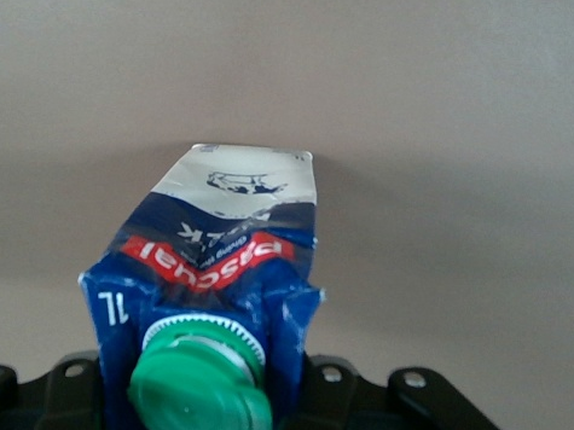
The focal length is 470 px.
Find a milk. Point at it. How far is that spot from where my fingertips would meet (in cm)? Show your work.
Where the fingertips would meet: pixel (214, 333), depth ~ 16.4 cm
Milk: pixel (218, 248), depth ~ 14.4 cm
Forward = object depth - fingertip depth = 14.4 - 16.4 = -2.0 cm
Right of the fingertips ~ 0.3 cm
Down from the fingertips ~ -3.4 cm
Distance = sqrt(forward**2 + right**2 + down**2) = sqrt((-2.0)**2 + 0.3**2 + (-3.4)**2) = 4.0 cm
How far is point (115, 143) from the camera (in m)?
0.313
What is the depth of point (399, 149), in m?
0.311
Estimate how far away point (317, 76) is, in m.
0.302
